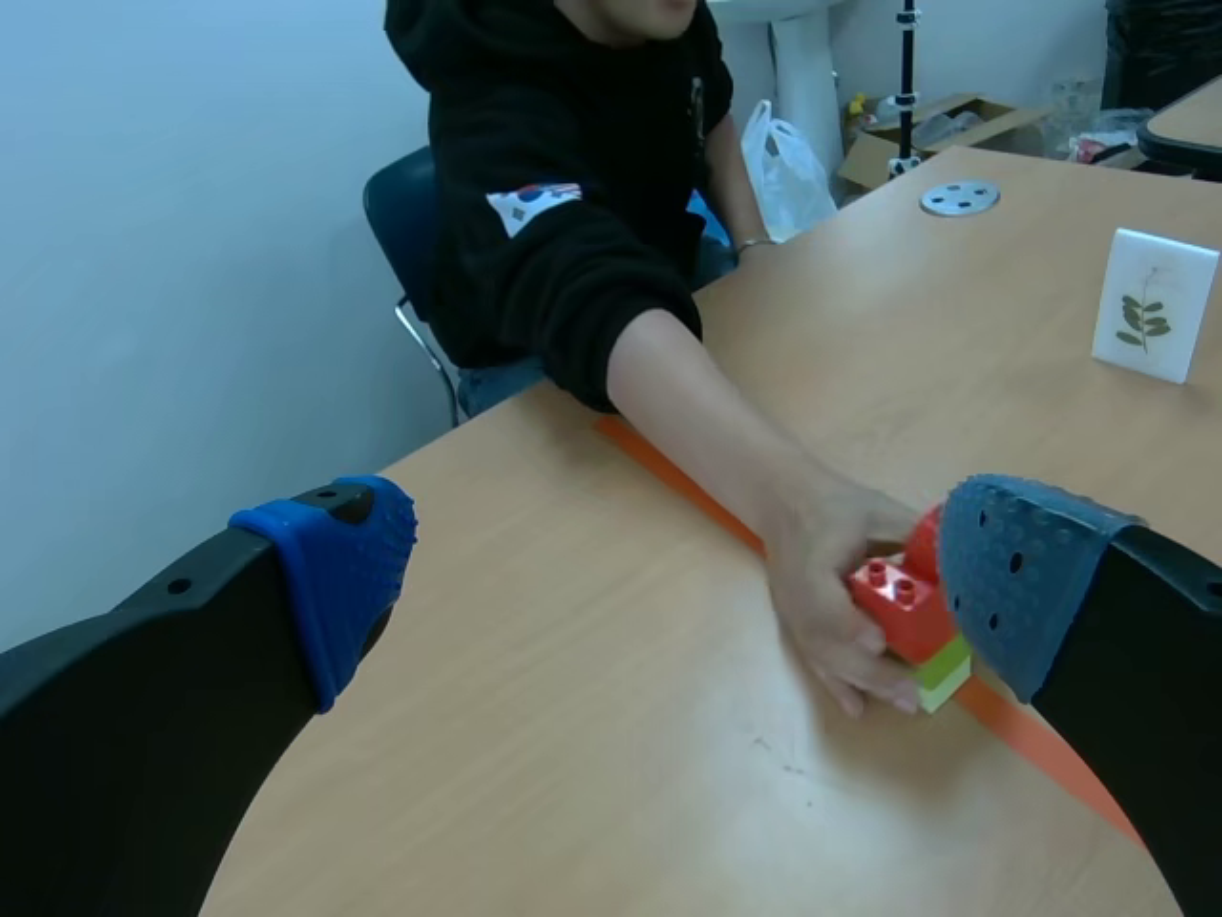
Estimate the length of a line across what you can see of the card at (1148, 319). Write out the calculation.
Physical span ≈ 9.4 cm
Endpoints: (1136, 369), (1169, 239)
Span in pixels = √((1169 − 1136)² + (369 − 239)²) = 134 px
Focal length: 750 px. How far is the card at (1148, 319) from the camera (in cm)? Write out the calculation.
Depth = focal length × physical span ÷ span in pixels = 750 × 9.4 ÷ 134 = 52.6 cm
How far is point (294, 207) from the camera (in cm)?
94.9
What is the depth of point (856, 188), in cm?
231.3
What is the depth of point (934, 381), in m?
0.575
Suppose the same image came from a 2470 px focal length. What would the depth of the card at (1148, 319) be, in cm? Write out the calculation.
Depth = focal length × physical span ÷ span in pixels = 2470 × 9.4 ÷ 134 = 173.3 cm
